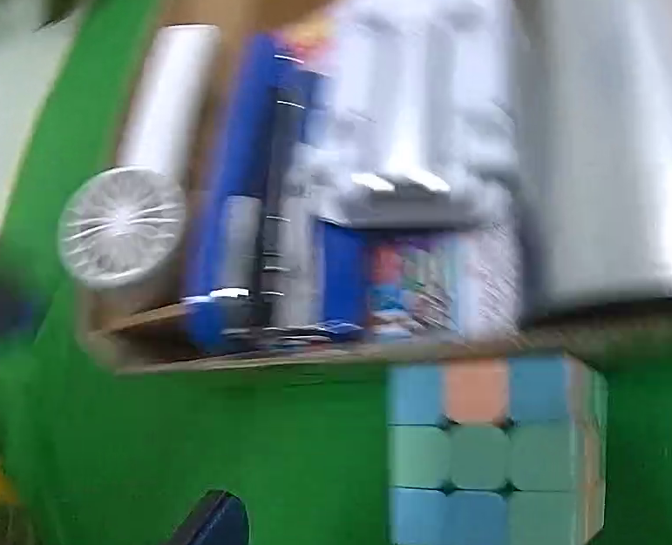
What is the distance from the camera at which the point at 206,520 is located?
94 millimetres

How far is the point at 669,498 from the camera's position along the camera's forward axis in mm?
148

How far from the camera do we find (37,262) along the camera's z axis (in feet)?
1.757

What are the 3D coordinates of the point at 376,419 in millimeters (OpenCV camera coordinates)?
(16, 63, 224)

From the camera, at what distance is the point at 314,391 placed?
24.5 centimetres

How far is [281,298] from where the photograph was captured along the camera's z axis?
0.195m

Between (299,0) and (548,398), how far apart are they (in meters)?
0.279

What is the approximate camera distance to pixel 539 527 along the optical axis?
128 mm

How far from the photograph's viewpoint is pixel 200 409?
0.952ft

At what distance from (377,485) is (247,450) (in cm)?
7.9

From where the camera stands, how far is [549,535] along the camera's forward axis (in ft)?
0.412

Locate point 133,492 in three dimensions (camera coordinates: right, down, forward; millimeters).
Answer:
(-139, 135, 313)

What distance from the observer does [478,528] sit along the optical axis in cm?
13.7

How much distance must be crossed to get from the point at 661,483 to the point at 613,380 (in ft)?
0.139

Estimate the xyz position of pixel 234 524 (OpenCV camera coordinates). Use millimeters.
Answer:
(-23, 50, 101)
